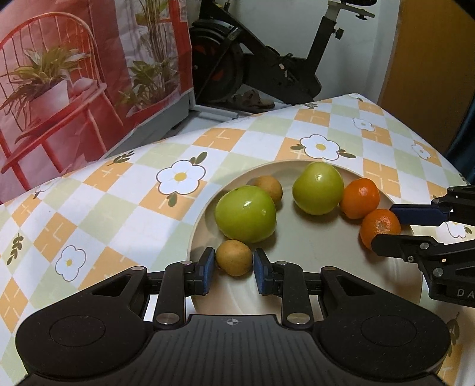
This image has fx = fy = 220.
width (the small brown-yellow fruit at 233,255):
2.8 centimeters
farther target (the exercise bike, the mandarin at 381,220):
The exercise bike
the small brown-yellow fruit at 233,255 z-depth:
15.1 centimeters
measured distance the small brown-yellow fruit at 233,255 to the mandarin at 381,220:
12.8 centimeters
